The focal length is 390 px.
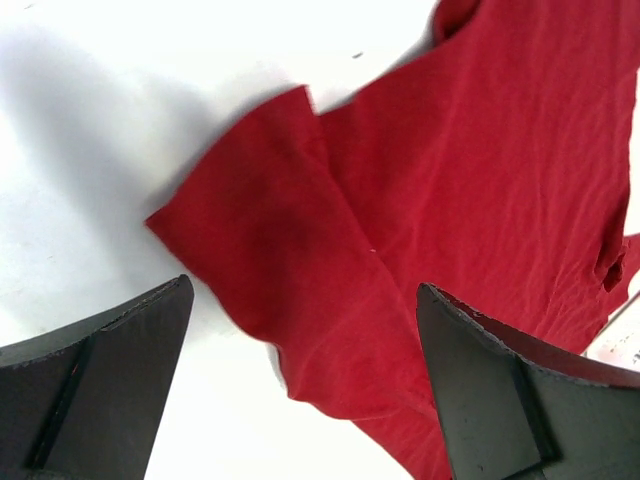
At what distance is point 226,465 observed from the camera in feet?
0.97

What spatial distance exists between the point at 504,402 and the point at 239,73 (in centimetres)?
15.7

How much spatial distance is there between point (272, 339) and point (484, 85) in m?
0.20

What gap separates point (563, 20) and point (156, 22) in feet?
0.83

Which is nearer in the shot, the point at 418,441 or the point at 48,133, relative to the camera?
the point at 48,133

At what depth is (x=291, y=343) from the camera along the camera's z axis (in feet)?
0.79

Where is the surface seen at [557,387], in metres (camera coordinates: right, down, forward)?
(0.038, 0.023, 0.061)

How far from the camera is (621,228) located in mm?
438

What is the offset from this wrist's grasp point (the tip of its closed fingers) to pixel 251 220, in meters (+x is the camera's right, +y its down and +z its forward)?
(-0.028, -0.029, 0.050)

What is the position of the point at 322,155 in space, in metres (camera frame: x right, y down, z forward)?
(0.002, -0.045, 0.202)

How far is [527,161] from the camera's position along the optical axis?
0.994 feet

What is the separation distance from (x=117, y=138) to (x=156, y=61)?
0.03 m

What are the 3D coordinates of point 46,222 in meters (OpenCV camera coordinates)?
(-0.111, -0.008, 0.159)

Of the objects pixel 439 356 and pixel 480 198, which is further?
pixel 480 198

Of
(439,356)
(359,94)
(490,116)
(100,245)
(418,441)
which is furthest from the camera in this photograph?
(418,441)

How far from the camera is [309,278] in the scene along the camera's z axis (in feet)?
0.75

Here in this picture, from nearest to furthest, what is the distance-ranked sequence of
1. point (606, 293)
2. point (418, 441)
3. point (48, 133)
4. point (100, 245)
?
point (48, 133) → point (100, 245) → point (418, 441) → point (606, 293)

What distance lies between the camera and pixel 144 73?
15.1 cm

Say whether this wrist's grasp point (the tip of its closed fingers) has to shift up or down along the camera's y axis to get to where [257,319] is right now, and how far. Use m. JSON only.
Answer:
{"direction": "down", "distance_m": 0.027}

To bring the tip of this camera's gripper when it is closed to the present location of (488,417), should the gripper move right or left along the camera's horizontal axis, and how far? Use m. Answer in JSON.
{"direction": "right", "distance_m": 0.044}

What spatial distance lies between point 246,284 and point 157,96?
103 millimetres

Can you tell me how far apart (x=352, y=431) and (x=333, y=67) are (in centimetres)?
32.2

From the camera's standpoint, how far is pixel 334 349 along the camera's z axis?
0.890ft

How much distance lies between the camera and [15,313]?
169 millimetres

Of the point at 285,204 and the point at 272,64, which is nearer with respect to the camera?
the point at 272,64

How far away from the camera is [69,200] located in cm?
15.9

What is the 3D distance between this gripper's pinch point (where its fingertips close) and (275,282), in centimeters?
7.4
